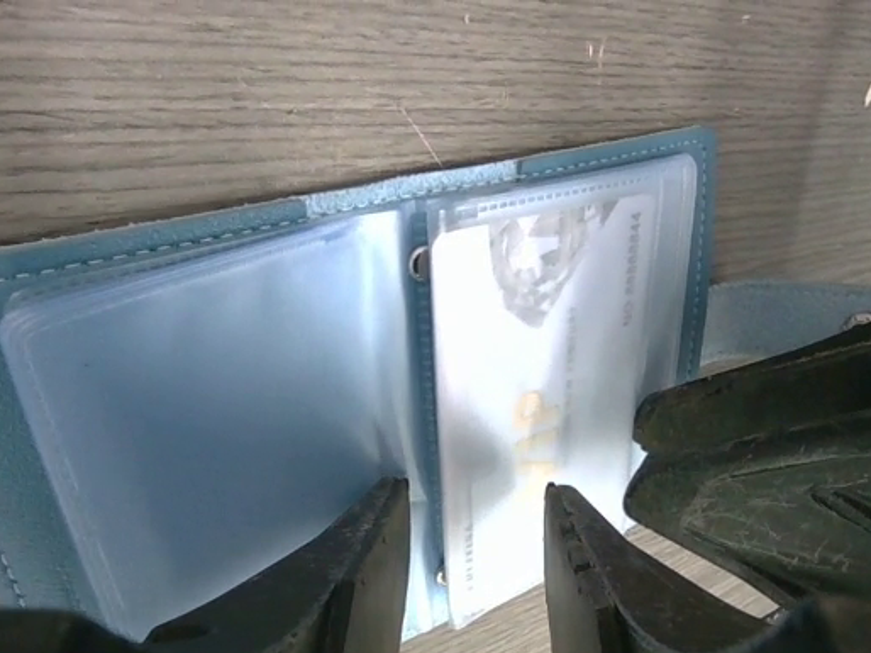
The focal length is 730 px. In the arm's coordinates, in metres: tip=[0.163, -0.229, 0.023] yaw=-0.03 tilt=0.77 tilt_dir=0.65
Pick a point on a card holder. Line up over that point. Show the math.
Card holder: pixel (163, 377)
Going straight down, the gripper lands at: (448, 482)
Offset right in the picture ≈ -0.052 m
Offset up in the picture ≈ 0.035 m
Picture right, in the arm's axes = (cos(yaw), sin(yaw)) = (cos(-0.03), sin(-0.03)) = (1.000, -0.030)
Picture up, in the arm's axes = (-sin(yaw), cos(yaw)) = (0.030, 1.000)
Move = offset right × picture right + offset up × picture up = -0.052 × (1.000, -0.030) + 0.035 × (0.030, 1.000) = (-0.051, 0.037) m
Goal = tip + move = (0.163, -0.229) + (-0.051, 0.037) = (0.112, -0.192) m
Distance to move = √((-0.051)² + 0.037²) = 0.063 m
Lined up before the move (within 0.02 m)? 0.063 ≥ 0.02, so no
